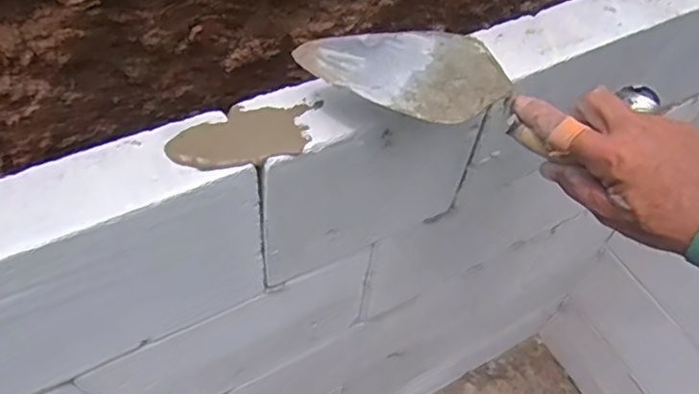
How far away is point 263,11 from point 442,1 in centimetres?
18.9

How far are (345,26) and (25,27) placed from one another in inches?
10.38

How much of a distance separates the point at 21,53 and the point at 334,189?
0.270 metres

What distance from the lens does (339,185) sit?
1.831 ft

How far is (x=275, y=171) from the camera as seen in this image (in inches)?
19.55

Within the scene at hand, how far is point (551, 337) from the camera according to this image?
1423 mm

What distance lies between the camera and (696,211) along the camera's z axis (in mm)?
408

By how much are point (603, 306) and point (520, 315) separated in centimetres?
16.5

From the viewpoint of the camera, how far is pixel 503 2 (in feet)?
2.191

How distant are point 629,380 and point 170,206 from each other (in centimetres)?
110.5

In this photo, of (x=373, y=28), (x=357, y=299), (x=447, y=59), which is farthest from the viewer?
(x=357, y=299)

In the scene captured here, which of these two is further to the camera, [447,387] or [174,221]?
[447,387]

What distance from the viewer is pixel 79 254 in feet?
1.504

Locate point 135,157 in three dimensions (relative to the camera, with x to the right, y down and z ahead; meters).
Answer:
(-0.167, -0.031, 0.475)

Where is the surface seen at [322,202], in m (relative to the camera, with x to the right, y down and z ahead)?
(-0.025, 0.005, 0.561)

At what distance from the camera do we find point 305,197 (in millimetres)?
543

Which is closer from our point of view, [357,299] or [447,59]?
[447,59]

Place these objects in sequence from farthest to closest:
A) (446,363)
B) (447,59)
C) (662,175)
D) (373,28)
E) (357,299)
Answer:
1. (446,363)
2. (357,299)
3. (373,28)
4. (447,59)
5. (662,175)

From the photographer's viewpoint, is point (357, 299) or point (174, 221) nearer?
point (174, 221)

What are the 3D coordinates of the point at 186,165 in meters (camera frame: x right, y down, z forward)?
(-0.127, -0.024, 0.472)

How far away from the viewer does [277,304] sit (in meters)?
0.674

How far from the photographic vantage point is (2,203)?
436 mm

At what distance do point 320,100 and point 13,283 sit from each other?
27.8 cm
